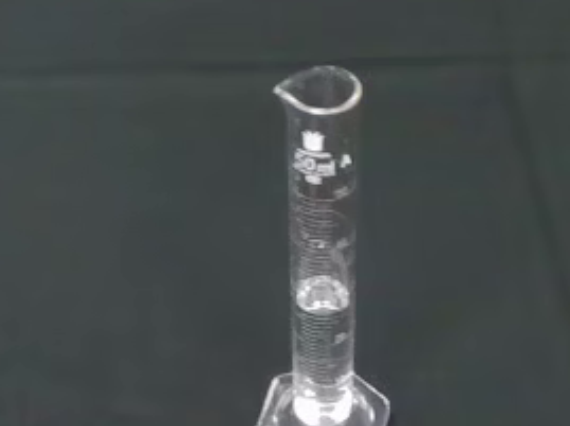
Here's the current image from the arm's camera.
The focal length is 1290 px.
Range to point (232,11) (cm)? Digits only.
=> 82.9
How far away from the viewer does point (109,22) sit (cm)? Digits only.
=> 82.3
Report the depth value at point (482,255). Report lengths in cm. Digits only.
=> 67.1
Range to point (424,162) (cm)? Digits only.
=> 72.2
